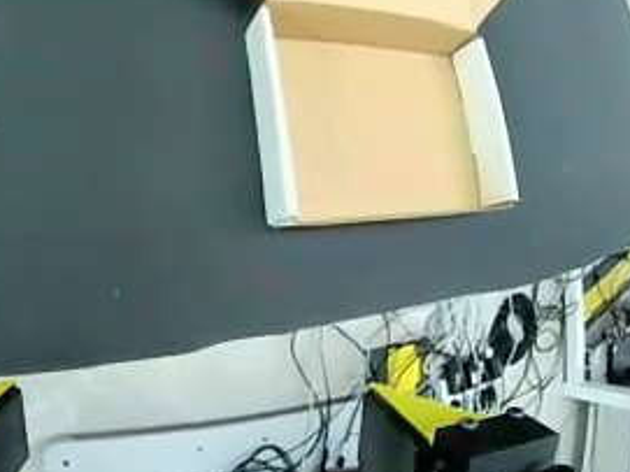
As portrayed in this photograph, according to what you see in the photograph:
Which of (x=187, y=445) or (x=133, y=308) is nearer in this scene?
(x=133, y=308)

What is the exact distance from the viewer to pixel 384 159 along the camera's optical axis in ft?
1.192

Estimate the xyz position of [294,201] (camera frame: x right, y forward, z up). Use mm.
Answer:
(-12, 284, 20)

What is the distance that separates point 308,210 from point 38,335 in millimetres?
193

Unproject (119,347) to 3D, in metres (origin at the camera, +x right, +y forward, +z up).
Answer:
(-0.118, 0.280, -0.070)

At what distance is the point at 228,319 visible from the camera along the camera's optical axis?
31.0 centimetres

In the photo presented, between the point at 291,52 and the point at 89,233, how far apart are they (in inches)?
7.52

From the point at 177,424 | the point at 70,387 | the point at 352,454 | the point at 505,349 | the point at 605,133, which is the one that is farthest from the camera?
the point at 505,349

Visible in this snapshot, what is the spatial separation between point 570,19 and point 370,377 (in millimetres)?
916

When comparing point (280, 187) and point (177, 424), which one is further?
point (177, 424)

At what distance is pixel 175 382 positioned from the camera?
0.992 m

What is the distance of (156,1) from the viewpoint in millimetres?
301

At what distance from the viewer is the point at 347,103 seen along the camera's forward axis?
0.354 metres

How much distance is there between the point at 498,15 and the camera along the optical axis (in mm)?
445

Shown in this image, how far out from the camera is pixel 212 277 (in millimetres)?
306

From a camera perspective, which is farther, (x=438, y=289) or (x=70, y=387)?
(x=70, y=387)

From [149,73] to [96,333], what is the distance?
173mm

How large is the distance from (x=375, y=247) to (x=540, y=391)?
57.55 inches

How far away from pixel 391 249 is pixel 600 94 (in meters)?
0.386

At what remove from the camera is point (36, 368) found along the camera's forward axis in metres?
0.257

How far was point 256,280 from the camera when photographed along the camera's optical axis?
31.9cm

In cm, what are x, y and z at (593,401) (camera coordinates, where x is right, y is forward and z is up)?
(99.8, 143.6, -55.7)

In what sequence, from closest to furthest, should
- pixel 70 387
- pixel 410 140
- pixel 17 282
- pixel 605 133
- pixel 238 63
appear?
pixel 17 282
pixel 238 63
pixel 410 140
pixel 605 133
pixel 70 387
